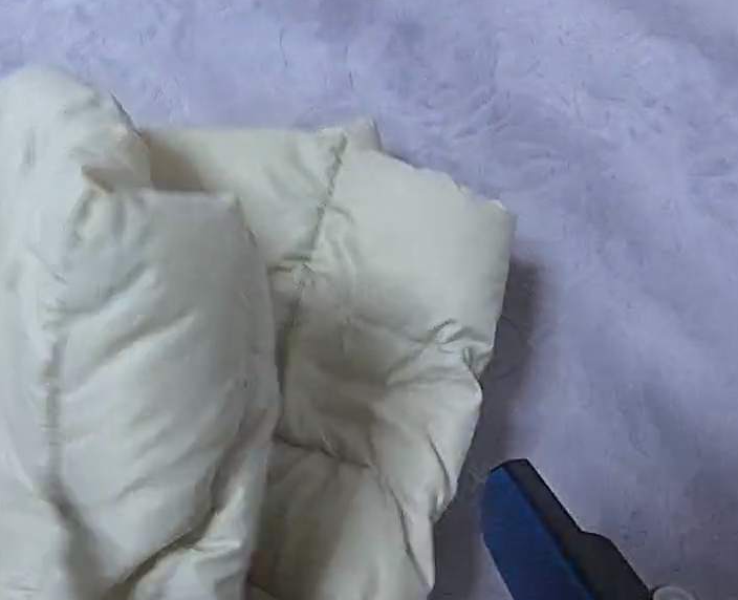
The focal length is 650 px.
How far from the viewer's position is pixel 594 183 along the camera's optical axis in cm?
23.3

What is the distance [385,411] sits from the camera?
0.169 meters

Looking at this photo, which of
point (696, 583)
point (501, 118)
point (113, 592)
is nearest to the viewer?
point (113, 592)

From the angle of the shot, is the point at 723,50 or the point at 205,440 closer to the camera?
the point at 205,440

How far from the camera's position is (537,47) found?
24.4 cm

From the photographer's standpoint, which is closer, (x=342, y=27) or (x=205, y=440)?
(x=205, y=440)

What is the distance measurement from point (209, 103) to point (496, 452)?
0.199 metres

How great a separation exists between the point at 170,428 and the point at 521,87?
193mm

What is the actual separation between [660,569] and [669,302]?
94 mm

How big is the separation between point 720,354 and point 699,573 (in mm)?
77

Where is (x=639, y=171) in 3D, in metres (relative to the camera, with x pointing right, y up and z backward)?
(0.106, 0.048, -0.229)

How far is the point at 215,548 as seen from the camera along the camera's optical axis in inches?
5.19

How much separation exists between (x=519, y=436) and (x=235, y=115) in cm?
18.4

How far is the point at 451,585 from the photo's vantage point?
0.699 ft

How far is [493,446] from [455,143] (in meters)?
0.116

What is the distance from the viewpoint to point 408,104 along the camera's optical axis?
25.9 cm

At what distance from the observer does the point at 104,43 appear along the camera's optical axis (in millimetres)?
318

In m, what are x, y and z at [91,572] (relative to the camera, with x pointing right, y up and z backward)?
(-0.059, -0.061, -0.123)

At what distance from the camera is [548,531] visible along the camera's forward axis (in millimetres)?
93

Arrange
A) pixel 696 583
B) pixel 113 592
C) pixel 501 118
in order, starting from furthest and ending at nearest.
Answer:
pixel 501 118, pixel 696 583, pixel 113 592

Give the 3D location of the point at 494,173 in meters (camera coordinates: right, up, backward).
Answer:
(0.050, 0.048, -0.243)

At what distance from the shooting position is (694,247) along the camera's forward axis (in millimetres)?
218
